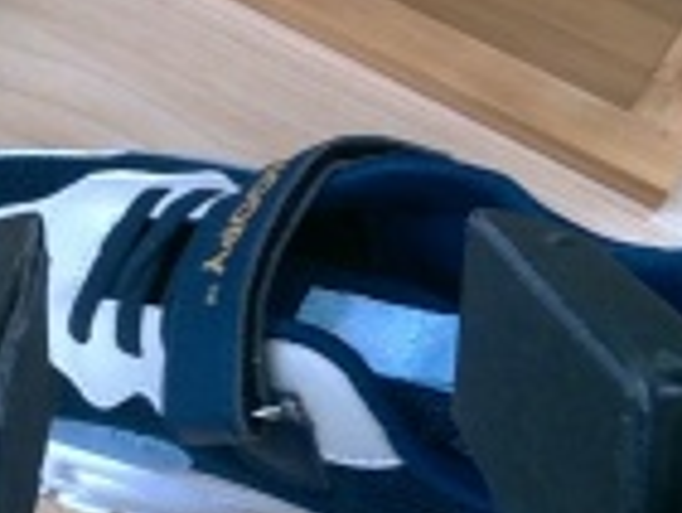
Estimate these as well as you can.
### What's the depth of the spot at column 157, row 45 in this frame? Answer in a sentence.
The depth of the spot at column 157, row 45 is 13.3 inches.

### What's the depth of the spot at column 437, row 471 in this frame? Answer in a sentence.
The depth of the spot at column 437, row 471 is 7.6 inches.

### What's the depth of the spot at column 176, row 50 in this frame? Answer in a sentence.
The depth of the spot at column 176, row 50 is 13.3 inches.

